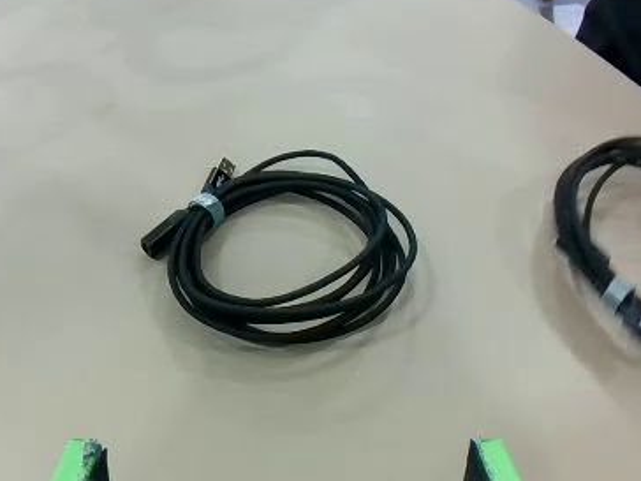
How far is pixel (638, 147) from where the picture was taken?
403 mm.
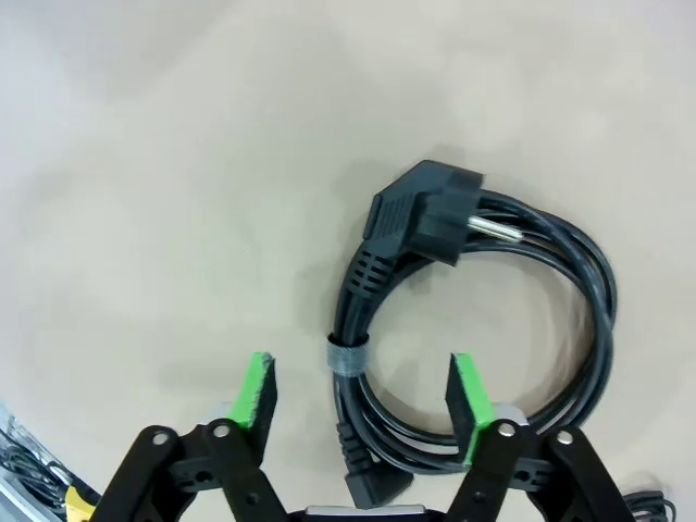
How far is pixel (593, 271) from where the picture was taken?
156 mm.
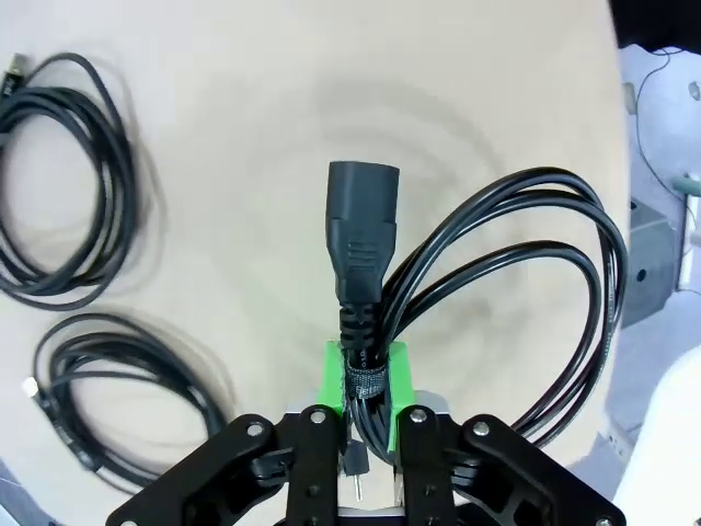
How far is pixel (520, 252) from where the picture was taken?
151 mm.
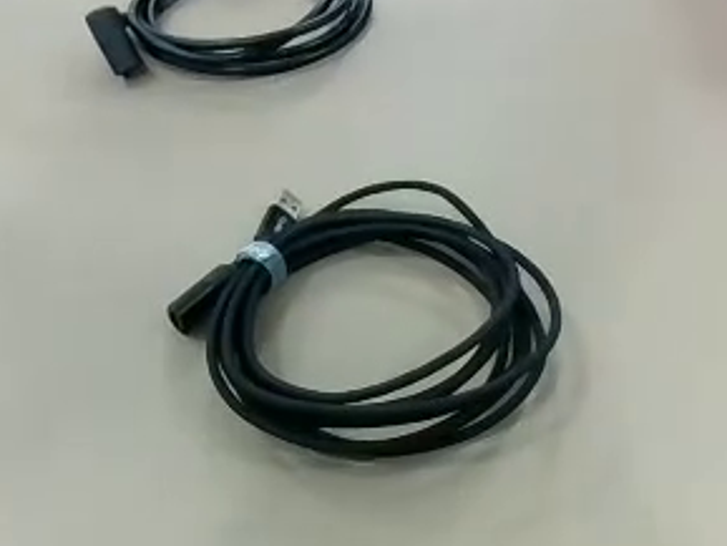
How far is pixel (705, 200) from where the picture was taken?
419 mm.
